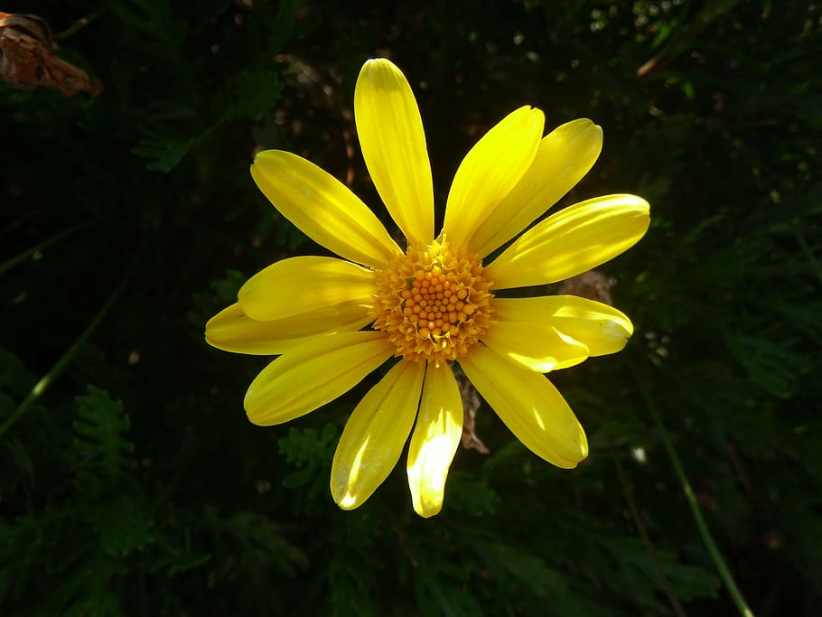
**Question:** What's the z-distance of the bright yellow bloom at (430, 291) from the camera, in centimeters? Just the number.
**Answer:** 12.8

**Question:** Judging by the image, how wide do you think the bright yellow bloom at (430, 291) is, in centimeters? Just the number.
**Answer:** 4.9

